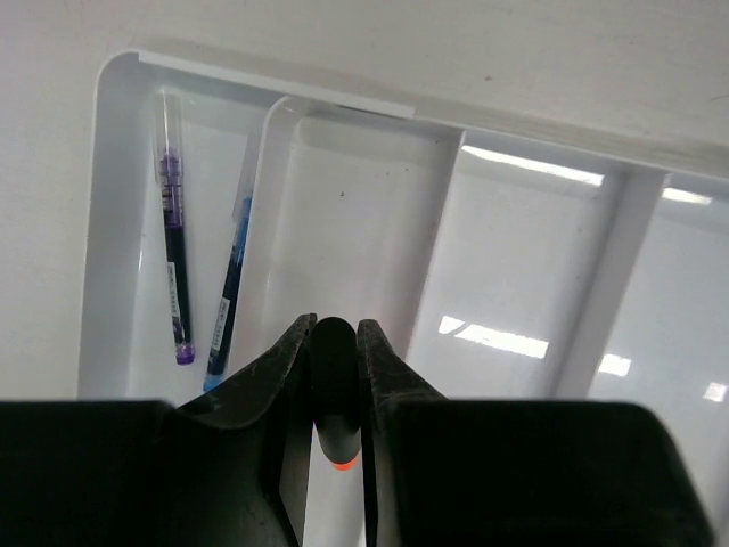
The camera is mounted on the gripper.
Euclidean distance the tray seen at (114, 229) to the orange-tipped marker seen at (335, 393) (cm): 16.7
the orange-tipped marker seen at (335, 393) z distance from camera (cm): 11.4
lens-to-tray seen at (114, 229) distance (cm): 22.2
